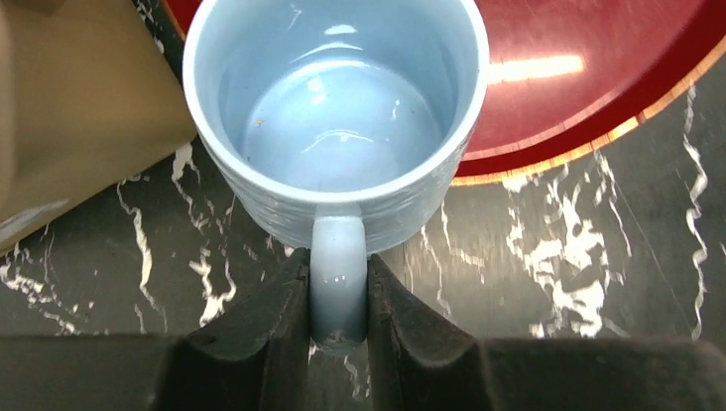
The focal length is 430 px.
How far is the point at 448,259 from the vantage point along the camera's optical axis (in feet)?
0.817

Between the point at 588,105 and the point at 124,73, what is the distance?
0.718ft

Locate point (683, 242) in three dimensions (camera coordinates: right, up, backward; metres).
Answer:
(0.175, -0.020, -0.239)

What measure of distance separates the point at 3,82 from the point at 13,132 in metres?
0.011

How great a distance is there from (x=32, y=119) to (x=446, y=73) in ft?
0.425

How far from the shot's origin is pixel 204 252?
25.8cm

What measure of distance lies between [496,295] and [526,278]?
0.019 meters

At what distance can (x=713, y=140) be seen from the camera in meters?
0.228

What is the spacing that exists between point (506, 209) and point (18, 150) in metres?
0.217

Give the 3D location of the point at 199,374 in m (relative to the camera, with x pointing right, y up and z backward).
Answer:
(-0.017, -0.017, -0.042)

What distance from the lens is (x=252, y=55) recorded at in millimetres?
157

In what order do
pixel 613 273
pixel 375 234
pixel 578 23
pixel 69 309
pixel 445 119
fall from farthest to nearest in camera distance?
1. pixel 69 309
2. pixel 613 273
3. pixel 578 23
4. pixel 445 119
5. pixel 375 234

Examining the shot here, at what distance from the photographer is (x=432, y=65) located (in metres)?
0.160

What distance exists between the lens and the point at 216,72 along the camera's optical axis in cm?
14.0

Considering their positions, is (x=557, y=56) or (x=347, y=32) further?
(x=557, y=56)

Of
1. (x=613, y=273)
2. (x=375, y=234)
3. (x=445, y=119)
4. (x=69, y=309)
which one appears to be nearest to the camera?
(x=375, y=234)

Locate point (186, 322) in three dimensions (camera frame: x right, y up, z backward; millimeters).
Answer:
(-113, -74, -268)

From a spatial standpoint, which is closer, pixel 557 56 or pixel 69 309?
pixel 557 56

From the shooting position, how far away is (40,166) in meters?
0.128

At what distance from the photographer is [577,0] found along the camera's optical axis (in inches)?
8.52

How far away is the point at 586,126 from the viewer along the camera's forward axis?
0.714 feet

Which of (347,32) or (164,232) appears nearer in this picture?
(347,32)

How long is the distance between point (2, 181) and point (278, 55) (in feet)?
0.341
